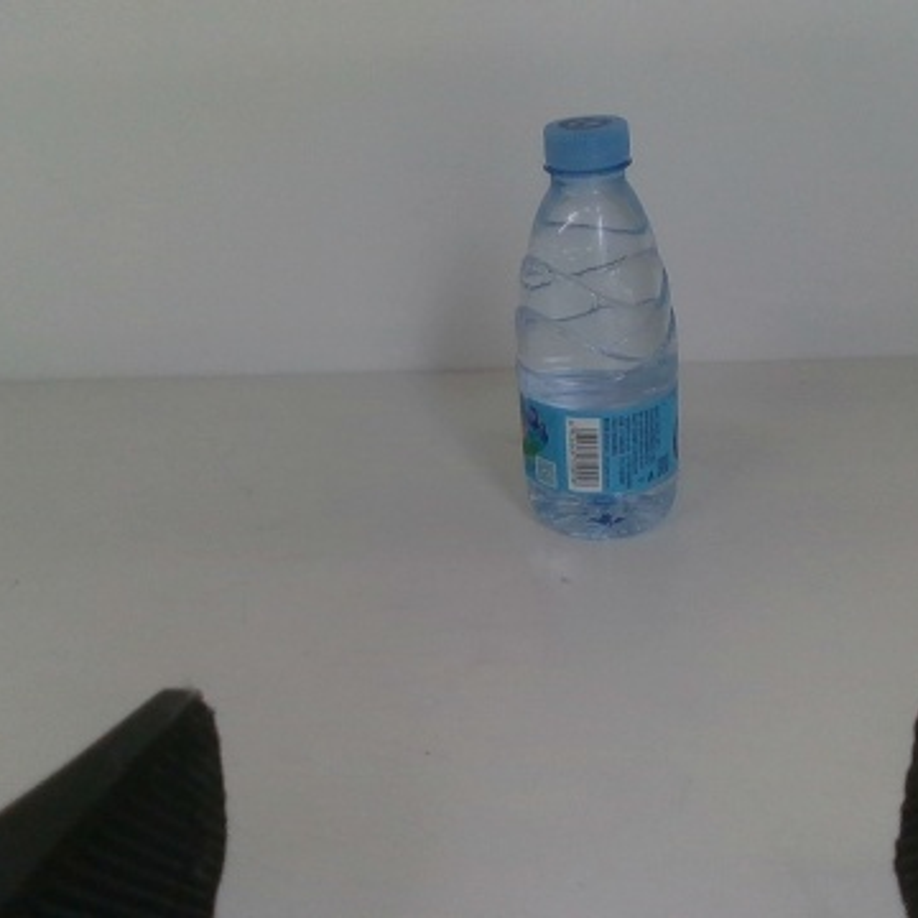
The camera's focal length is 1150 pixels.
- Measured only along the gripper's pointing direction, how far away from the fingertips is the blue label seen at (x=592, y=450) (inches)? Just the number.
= 13.3
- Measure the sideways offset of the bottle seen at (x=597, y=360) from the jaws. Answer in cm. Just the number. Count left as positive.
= -2.9
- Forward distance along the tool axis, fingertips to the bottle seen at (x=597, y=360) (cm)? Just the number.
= 33.9
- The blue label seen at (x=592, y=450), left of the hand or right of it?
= right
